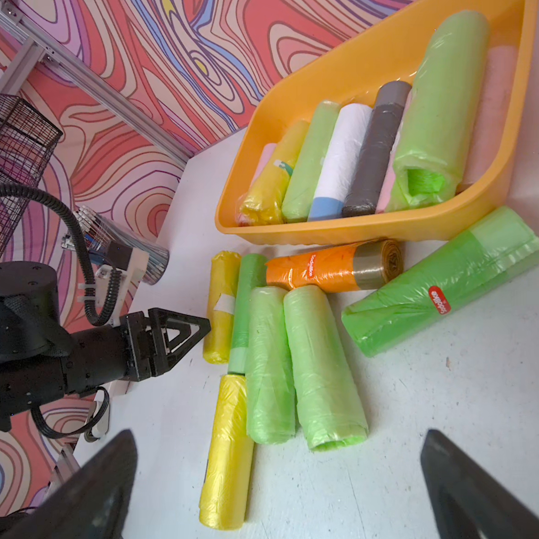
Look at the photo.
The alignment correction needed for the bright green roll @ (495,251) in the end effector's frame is 6.0 inches to the right and 0.2 inches up.
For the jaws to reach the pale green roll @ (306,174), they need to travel 1.3 inches to the right, 0.7 inches up and 13.1 inches forward.
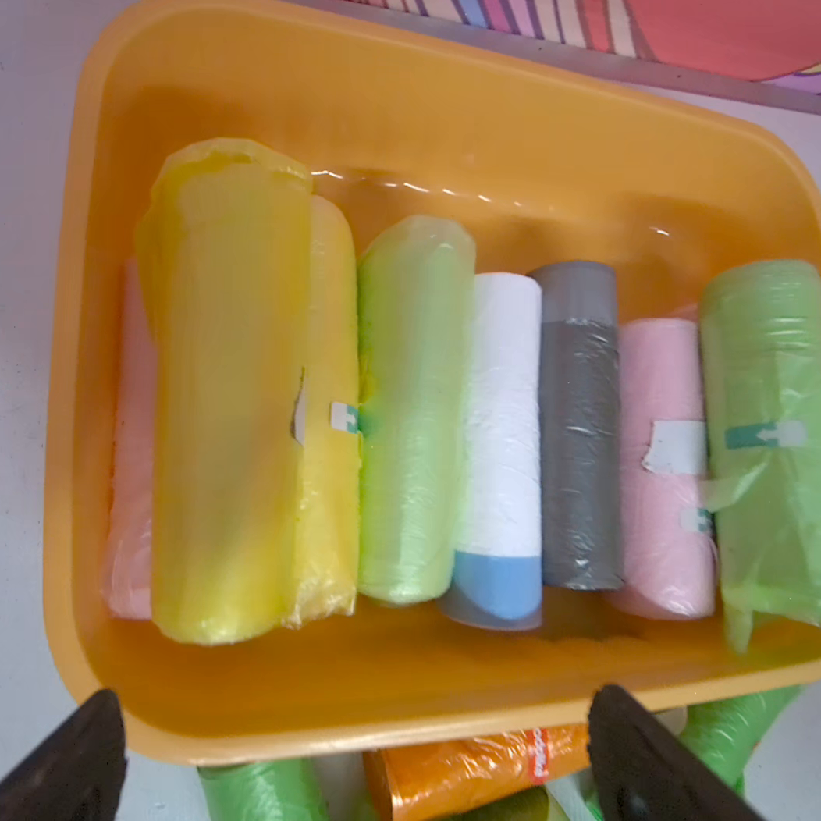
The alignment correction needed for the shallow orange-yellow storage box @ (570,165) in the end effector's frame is 4.4 inches to the right and 3.1 inches up.
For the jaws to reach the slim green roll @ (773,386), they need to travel 7.1 inches to the right, 0.1 inches up and 5.7 inches forward.
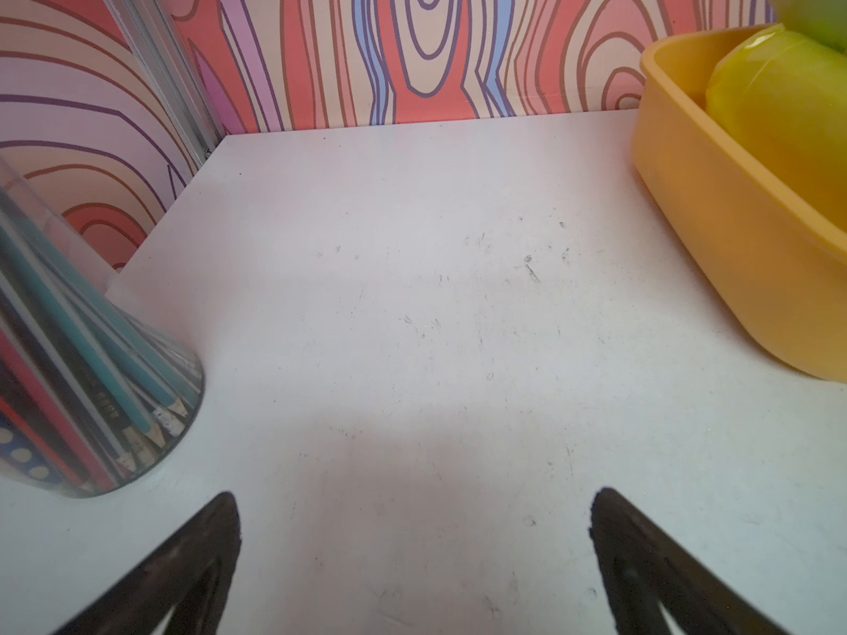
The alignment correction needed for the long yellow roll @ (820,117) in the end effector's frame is 7.0 inches to the right and 3.5 inches up.
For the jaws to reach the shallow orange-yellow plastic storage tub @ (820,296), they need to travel 6.4 inches to the right, 1.2 inches up and 2.6 inches forward.
